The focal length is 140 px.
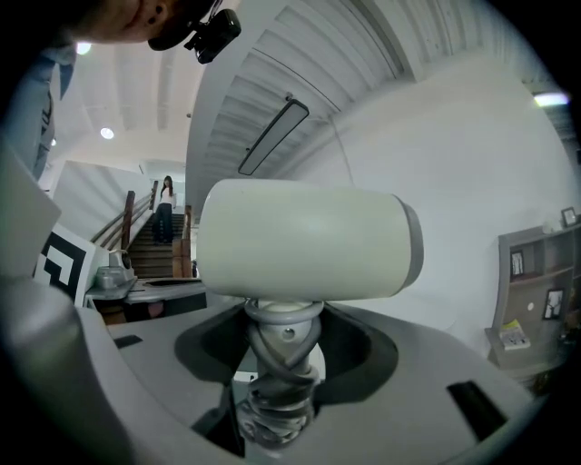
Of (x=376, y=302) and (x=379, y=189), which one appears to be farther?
(x=379, y=189)

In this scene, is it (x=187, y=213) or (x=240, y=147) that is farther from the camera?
(x=187, y=213)

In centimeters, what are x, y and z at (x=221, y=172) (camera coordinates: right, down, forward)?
(-117.0, -101.4, 206.5)

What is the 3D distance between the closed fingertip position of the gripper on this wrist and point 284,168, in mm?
2112

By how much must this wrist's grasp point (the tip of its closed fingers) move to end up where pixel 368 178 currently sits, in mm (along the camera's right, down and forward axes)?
(683, -519, 947)

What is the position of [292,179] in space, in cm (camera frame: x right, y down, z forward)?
(3.4, -72.5, 181.1)

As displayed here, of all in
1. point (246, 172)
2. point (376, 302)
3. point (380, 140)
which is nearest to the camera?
point (376, 302)

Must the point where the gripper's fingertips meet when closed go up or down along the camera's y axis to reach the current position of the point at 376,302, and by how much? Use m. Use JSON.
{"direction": "down", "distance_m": 0.451}

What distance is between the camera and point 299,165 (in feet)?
5.622

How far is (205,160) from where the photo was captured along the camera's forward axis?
1698 mm

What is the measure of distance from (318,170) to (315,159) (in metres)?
0.159

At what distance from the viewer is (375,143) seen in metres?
0.973

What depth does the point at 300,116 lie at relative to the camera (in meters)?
0.965

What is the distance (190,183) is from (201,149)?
0.873 m

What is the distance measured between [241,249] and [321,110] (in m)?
1.806

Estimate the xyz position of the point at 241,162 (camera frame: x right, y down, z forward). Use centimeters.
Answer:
(-76.3, -108.4, 192.1)

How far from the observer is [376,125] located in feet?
3.085

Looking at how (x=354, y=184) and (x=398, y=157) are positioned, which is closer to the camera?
(x=398, y=157)

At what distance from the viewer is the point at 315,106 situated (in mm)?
1145

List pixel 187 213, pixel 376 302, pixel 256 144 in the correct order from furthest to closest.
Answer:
pixel 187 213 → pixel 256 144 → pixel 376 302

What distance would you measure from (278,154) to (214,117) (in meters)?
1.089

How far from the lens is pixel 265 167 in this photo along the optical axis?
215.8cm

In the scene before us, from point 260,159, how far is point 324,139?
79.0cm

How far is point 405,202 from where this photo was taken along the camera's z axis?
835mm

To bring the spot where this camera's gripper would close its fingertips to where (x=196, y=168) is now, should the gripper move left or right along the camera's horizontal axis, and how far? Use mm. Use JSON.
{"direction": "left", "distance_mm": 1289}

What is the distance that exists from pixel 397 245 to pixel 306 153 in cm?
185.9

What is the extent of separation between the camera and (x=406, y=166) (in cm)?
80.7
